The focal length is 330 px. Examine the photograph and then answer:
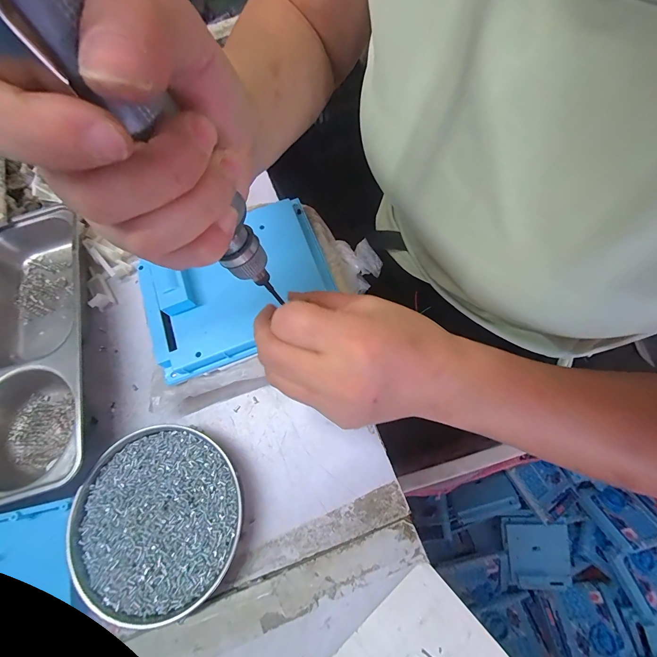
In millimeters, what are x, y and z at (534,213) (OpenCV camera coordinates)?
(108, -61, 174)

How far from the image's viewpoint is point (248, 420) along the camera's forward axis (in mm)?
301

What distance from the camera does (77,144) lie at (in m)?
0.089

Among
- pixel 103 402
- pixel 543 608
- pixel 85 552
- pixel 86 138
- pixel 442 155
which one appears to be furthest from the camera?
pixel 543 608

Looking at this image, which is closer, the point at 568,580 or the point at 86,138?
the point at 86,138

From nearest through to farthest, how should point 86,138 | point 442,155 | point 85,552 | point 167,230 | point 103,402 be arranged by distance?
point 86,138 < point 167,230 < point 442,155 < point 85,552 < point 103,402

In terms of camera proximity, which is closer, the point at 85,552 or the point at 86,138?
the point at 86,138

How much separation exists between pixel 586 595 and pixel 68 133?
1.084m

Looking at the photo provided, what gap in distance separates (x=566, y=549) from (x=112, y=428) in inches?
36.16

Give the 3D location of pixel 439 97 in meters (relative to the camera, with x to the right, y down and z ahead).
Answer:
(0.063, -0.130, 0.187)

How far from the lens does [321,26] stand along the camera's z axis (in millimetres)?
265

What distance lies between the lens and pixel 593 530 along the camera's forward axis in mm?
735

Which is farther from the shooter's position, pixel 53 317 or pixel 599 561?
pixel 599 561

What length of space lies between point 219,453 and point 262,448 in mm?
36

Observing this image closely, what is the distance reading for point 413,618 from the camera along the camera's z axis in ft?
0.785

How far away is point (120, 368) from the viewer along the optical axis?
32.6cm

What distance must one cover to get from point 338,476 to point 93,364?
0.262m

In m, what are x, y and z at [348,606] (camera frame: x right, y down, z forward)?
(0.014, 0.206, 0.245)

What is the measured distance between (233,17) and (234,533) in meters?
0.638

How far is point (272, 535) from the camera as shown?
269mm

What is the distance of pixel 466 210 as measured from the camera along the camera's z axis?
0.208 m

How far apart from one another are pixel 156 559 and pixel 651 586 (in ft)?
3.138

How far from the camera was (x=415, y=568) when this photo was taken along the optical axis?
0.820 ft
